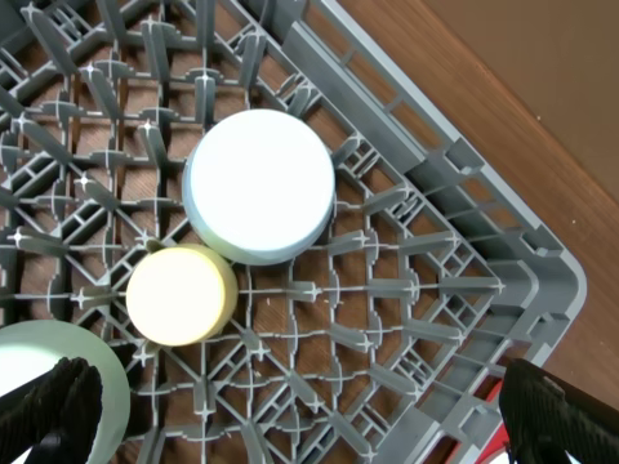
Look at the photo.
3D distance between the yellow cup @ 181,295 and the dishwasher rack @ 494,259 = 30 cm
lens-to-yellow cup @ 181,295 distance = 24 cm
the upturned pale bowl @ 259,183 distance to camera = 28 cm
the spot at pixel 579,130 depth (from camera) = 48 cm
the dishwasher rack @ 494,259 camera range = 40 cm
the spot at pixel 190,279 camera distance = 25 cm
